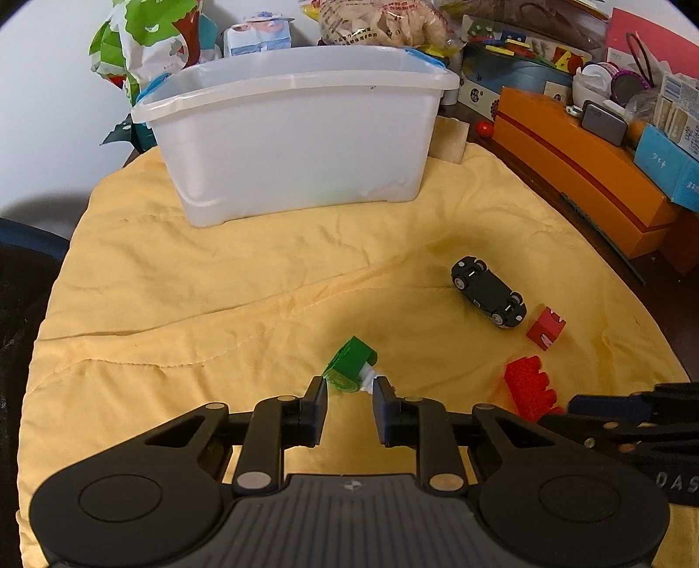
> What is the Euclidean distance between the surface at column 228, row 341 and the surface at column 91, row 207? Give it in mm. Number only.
344
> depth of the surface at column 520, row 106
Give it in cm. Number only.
37.7
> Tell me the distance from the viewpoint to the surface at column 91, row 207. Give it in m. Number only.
0.333
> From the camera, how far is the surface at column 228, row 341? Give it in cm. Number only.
20.9
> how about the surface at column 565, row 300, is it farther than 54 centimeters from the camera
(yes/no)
no
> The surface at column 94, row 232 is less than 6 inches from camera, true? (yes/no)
no
